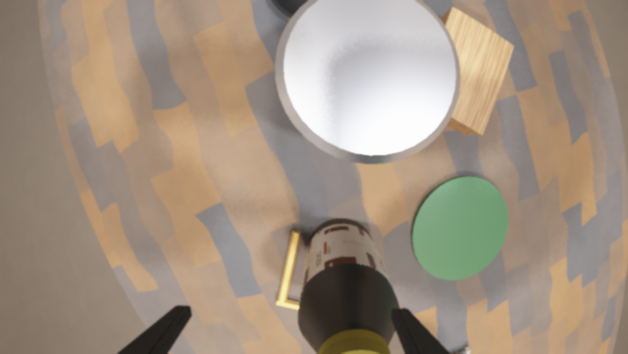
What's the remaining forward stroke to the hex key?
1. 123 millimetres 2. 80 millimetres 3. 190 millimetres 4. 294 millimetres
1
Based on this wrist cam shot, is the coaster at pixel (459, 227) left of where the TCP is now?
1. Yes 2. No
2
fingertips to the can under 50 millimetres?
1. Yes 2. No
2
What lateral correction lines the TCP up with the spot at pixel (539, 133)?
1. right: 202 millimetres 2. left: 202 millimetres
1
